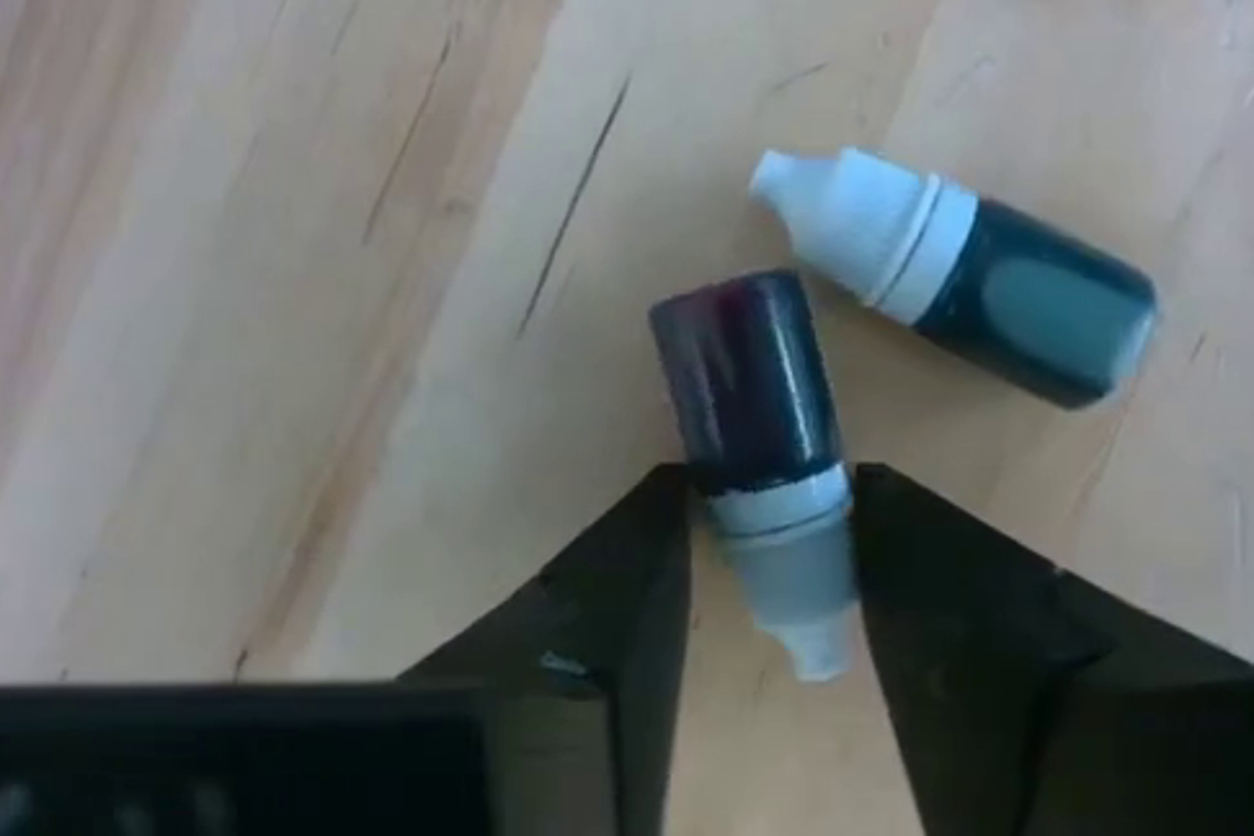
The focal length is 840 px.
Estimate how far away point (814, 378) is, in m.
0.090
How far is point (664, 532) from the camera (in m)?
0.086
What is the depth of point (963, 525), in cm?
8.8
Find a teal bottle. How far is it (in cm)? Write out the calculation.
Pixel: (1002, 292)
Edges: (756, 166), (1139, 357)
Apparent size = sqrt((1139 - 756)^2 + (357 - 166)^2) = 428 px
True size ≈ 4.9 cm
Depth = focal length * true size / apparent size = 840 * 4.9 / 428 = 9.6 cm
